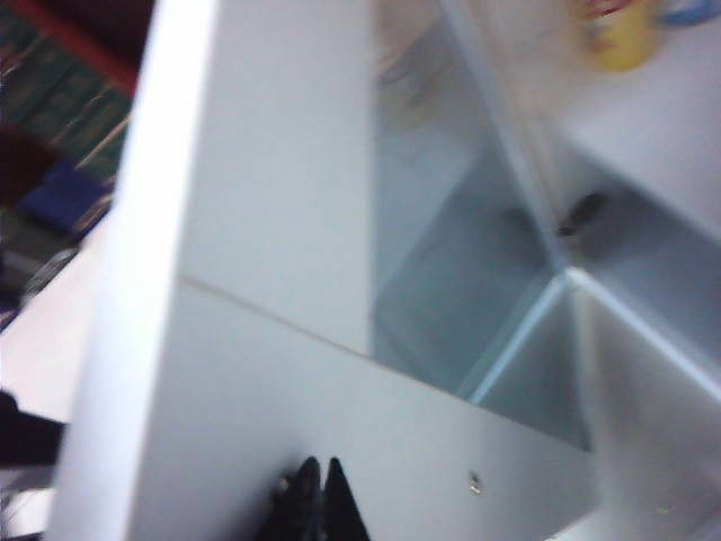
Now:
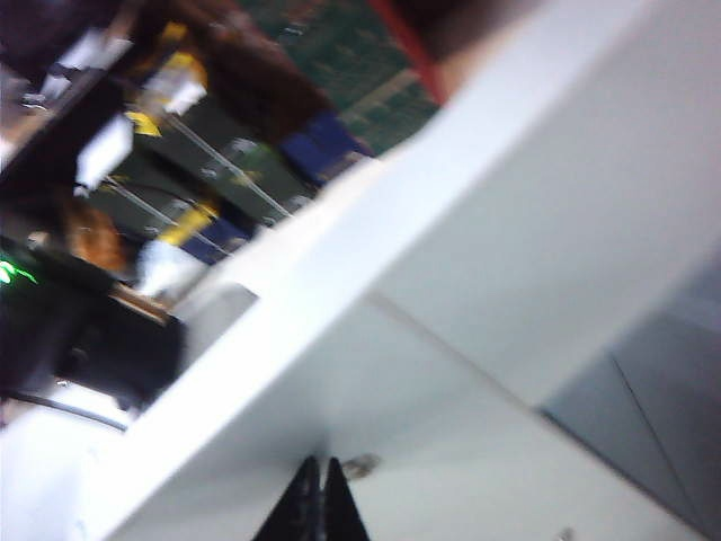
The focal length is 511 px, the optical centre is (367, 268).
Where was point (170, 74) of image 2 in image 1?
out of view
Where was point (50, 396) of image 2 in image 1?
out of view
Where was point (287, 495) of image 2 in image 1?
on the gripper
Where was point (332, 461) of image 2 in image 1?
on the gripper
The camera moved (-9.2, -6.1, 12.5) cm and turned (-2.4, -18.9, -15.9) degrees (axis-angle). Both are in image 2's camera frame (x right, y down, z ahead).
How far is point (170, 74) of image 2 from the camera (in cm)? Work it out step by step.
Match in image 1: out of view, so can't triangulate
Depth ≈ 112.5 cm
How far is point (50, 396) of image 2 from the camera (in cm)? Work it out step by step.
Match in image 1: out of view, so can't triangulate
Depth ≈ 29.1 cm
